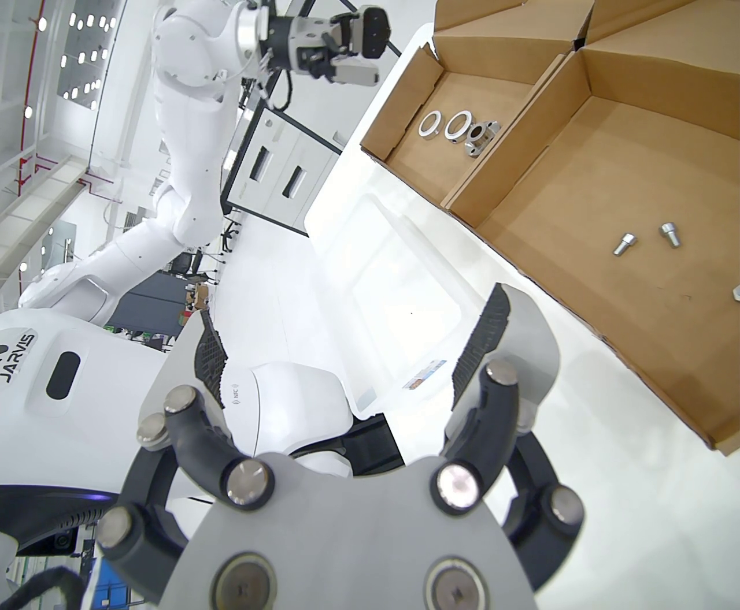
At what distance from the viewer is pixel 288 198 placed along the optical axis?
1076 millimetres

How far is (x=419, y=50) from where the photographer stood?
1.622 feet

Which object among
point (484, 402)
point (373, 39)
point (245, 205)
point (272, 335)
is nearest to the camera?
point (484, 402)

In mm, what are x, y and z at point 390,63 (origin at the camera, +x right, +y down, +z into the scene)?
(131, -779, 896)

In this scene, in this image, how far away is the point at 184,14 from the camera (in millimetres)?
297

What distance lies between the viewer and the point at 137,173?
567.8 cm

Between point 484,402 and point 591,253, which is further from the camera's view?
point 591,253

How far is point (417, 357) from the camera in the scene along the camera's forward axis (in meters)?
0.42

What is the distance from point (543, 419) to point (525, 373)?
262mm

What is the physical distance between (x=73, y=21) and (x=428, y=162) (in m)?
7.41

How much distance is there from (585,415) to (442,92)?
0.57 meters

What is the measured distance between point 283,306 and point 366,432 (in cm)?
241.5

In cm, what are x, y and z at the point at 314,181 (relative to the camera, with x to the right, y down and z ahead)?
(-15.1, -43.8, 107.0)

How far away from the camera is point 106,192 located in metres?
5.52

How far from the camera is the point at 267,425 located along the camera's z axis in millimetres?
453

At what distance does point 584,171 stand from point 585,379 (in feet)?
0.74

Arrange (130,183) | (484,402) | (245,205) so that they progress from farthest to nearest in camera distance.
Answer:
(130,183) → (245,205) → (484,402)

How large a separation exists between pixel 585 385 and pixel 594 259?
0.12m

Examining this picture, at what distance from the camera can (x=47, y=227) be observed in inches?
193.50

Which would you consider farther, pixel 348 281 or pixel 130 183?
pixel 130 183

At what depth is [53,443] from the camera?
11.59 inches

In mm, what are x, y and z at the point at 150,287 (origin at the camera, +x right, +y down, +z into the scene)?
(-3273, -103, 4485)

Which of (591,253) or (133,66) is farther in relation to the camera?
(133,66)
